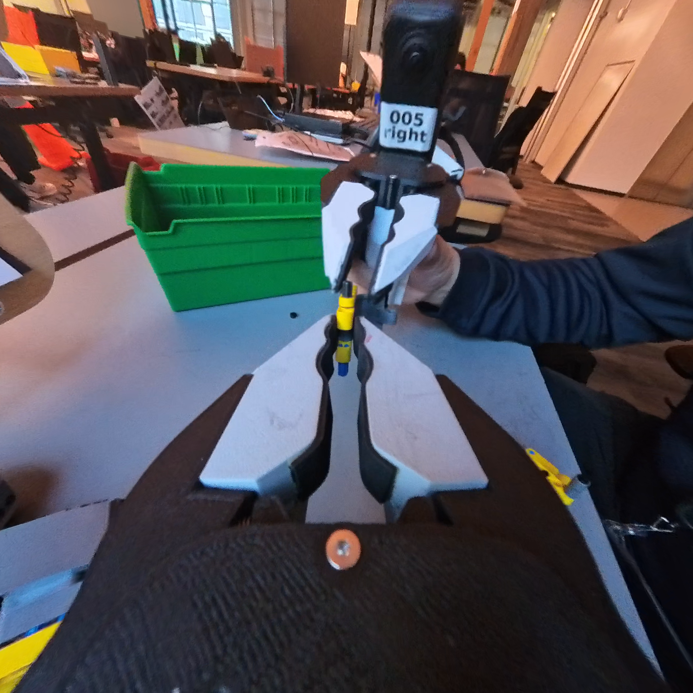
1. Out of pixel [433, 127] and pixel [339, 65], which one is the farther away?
Pixel [339, 65]
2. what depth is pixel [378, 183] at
20.6cm
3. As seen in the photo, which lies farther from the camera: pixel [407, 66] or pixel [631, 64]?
Pixel [631, 64]
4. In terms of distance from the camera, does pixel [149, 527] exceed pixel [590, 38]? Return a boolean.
False
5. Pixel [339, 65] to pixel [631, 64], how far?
534.5cm
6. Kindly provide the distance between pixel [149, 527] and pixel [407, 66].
25.5cm
